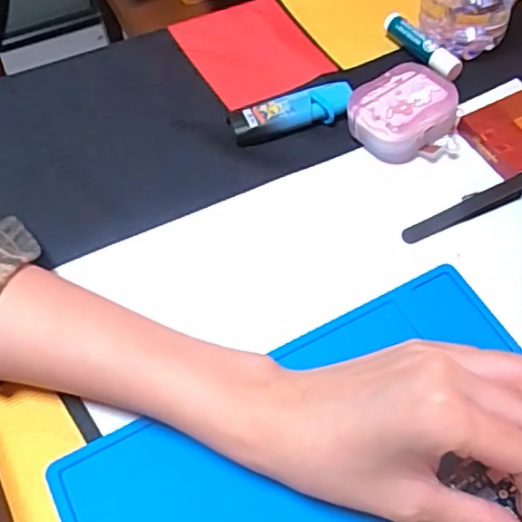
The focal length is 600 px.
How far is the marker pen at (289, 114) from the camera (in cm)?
38.5
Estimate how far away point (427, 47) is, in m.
0.418
